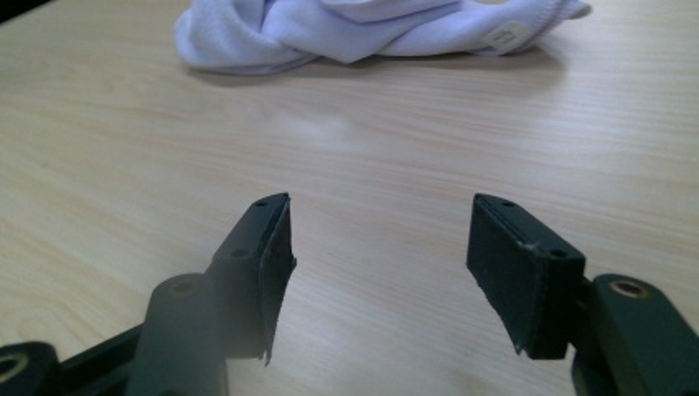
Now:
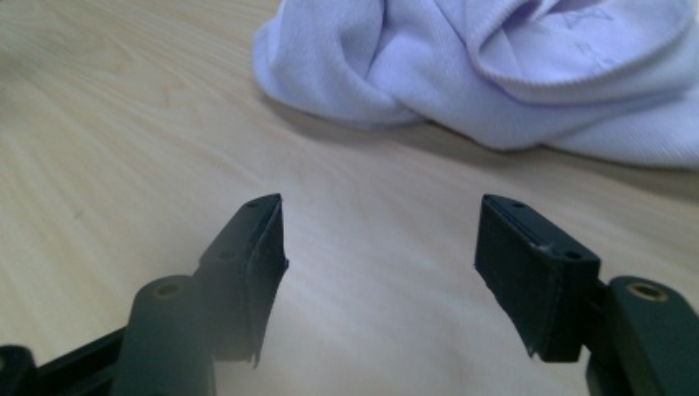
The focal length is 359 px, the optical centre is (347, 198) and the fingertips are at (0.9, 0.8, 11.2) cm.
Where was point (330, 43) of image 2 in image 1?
[226, 8]
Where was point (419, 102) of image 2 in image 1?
[295, 38]
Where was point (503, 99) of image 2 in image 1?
[345, 23]
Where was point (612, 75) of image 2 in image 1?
out of view
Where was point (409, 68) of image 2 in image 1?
[284, 17]
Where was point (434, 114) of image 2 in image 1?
[306, 45]
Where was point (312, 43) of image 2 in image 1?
[215, 13]
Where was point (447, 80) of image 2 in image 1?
[308, 17]
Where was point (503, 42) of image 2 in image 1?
out of view
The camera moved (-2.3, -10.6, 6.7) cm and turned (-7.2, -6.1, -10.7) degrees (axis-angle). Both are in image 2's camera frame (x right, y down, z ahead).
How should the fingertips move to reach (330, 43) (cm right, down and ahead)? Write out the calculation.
Same point in image 1: (226, 8)
Lens distortion: small
With the camera's turn undone = (226, 8) rotated by (7.2, 6.1, 10.7) degrees = (302, -65)
Shift in y = -65 - 43 = -108 px
Pixels from centre = -65 - 198 = -263 px
Depth = (focal length × move down - pixels from centre × move ahead) / shift = (359 × (-10.6) - (-263) × 6.7) / (-108) = (-3805.4 - (-1762.1)) / (-108) = -2043.3 / (-108) = 18.9 cm
Right of the camera = (x - centre x) × depth / focal length = (330 - 347) × 18.9 / 359 = -0.9 cm
Down from the camera = (y - centre y) × depth / focal length = (43 - 198) × 18.9 / 359 = -8.2 cm
From the fingertips = (right, down, depth) - fingertips = (-0.9, -8.2, 18.9) - (0.9, 0.8, 11.2) = (-1.8, -9.0, 7.7) cm
Between the fingers? no
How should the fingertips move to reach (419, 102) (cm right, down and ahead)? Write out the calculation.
Same point in image 1: (295, 38)
Lens distortion: small
With the camera's turn undone = (295, 38) rotated by (7.2, 6.1, 10.7) degrees = (368, -22)
Shift in y = -22 - 102 = -124 px
Pixels from centre = -22 - 198 = -220 px
Depth = (focal length × move down - pixels from centre × move ahead) / shift = (359 × (-10.6) - (-220) × 6.7) / (-124) = (-3805.4 - (-1474)) / (-124) = -2331.4 / (-124) = 18.8 cm
Right of the camera = (x - centre x) × depth / focal length = (419 - 347) × 18.8 / 359 = 3.8 cm
Down from the camera = (y - centre y) × depth / focal length = (102 - 198) × 18.8 / 359 = -5.0 cm
From the fingertips = (right, down, depth) - fingertips = (3.8, -5.0, 18.8) - (0.9, 0.8, 11.2) = (2.9, -5.8, 7.6) cm
Between the fingers? no
